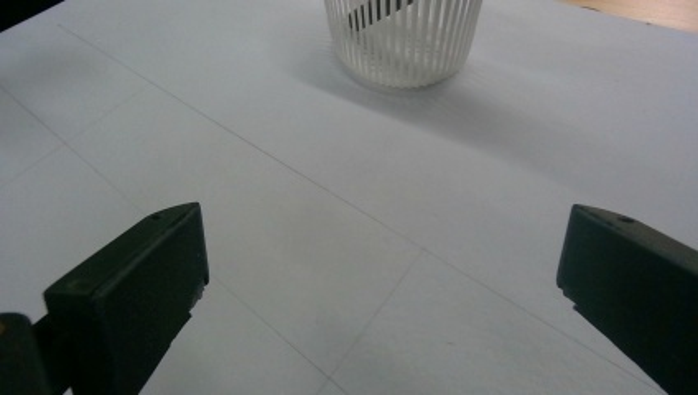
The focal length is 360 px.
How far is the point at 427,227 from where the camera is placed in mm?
232

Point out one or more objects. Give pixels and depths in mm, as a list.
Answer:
- basket (404,41): 260 mm

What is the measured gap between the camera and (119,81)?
35.2 cm

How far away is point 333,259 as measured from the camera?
22.6 cm

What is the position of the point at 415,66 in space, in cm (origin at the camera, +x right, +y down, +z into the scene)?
(5.2, -10.1, 27.8)

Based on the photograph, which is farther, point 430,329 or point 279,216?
point 279,216

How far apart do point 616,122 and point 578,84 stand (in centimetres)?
4.5

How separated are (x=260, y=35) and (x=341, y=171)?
20.3 cm

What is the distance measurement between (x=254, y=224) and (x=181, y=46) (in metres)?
0.245

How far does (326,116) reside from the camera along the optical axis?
0.972ft

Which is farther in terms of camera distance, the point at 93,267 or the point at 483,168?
the point at 483,168

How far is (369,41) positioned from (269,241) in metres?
0.166

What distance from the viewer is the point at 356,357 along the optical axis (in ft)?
0.635

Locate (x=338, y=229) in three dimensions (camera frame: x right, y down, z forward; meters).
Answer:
(-0.007, 0.022, 0.237)

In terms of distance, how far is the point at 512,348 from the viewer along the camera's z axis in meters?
0.189

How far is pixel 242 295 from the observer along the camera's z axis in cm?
21.9

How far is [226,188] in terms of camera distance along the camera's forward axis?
26.5cm

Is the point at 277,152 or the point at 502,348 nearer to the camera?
the point at 502,348
